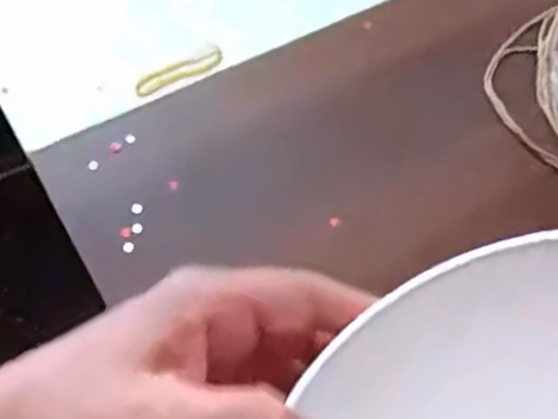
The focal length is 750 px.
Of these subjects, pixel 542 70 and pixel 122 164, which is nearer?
pixel 122 164

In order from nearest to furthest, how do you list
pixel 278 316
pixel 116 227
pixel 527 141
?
pixel 278 316 → pixel 116 227 → pixel 527 141

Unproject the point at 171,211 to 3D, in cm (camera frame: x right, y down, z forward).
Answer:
(-5.5, 0.1, 37.9)

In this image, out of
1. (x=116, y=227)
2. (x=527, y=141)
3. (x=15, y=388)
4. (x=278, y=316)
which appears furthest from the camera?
(x=527, y=141)

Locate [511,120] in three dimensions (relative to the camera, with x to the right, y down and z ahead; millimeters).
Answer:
(130, -50, 425)

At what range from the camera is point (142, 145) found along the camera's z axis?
39.8cm

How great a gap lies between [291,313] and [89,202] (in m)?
0.175

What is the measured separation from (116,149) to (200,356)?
7.94 inches

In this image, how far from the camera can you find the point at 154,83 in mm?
417

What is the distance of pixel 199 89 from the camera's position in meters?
0.416

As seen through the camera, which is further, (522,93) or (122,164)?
(522,93)

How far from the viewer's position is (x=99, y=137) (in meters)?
0.397

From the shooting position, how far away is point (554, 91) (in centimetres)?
43.0

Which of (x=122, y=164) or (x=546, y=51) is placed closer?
(x=122, y=164)

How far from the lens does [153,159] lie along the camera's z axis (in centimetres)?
39.3

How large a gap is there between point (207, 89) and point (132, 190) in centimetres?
7.5

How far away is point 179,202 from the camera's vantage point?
382mm

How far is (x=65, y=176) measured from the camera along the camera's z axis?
1.252ft

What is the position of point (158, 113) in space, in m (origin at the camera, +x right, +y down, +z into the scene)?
(-0.066, -0.052, 0.408)

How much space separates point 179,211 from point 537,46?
23.7 cm

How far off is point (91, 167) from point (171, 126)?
0.048m

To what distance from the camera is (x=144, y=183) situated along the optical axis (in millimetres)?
385

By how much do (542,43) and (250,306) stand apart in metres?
0.302
